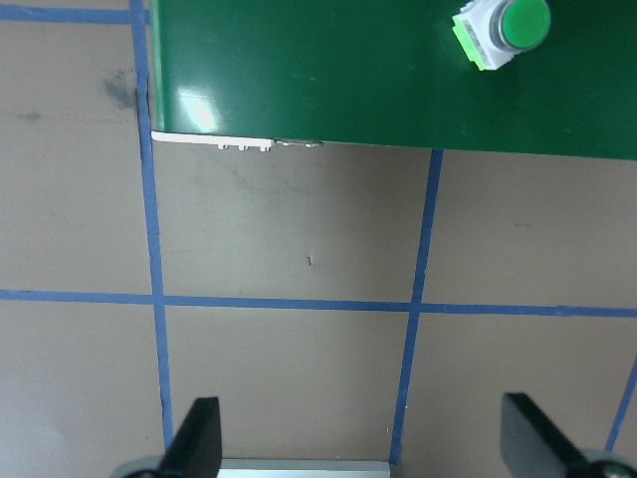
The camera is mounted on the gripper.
Question: How far away does the button at pixel (x=507, y=30) sit from the point where this was shot?
[A] 9.9 in [B] 4.8 in [C] 3.3 in [D] 6.9 in
Answer: A

Question: Please determine whether the spot at pixel (x=328, y=282) is closer to the camera than the spot at pixel (x=418, y=79).
[A] No [B] Yes
Answer: A

Question: The spot at pixel (x=464, y=352) is how far from the camera?
[A] 18.0 in [B] 11.9 in
Answer: A

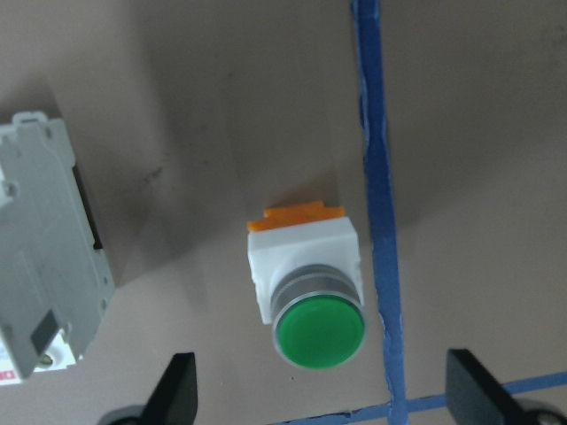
Question: How far away does the white blocky circuit breaker at pixel (x=41, y=256) sit from the point where this was shot?
[A] 4.9 in [B] 2.3 in [C] 1.1 in [D] 0.5 in
Answer: A

Question: Please determine whether the spot at pixel (x=161, y=390) is closer to the camera than the spot at pixel (x=514, y=71).
[A] Yes [B] No
Answer: A

Question: The brown paper-covered table at pixel (x=221, y=105) is how far from the camera?
[A] 3.3 in [B] 1.9 in [C] 5.8 in
Answer: C

